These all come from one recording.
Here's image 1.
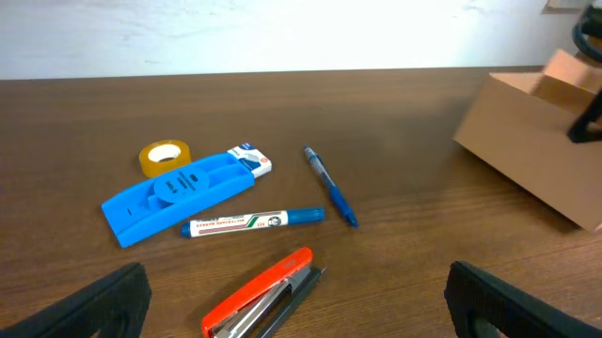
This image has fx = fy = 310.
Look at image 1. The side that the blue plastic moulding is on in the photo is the left.
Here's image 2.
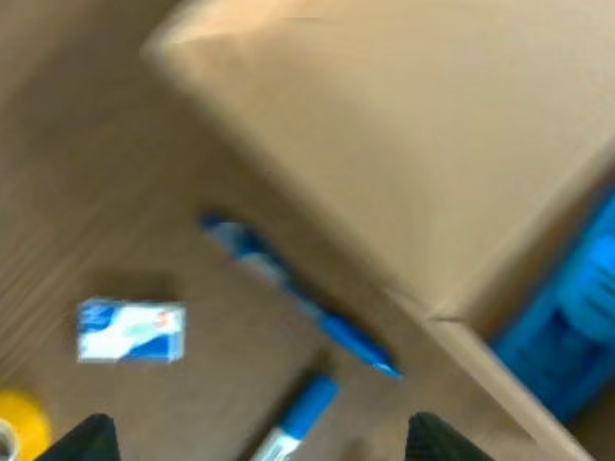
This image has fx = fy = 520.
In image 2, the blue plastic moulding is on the right.
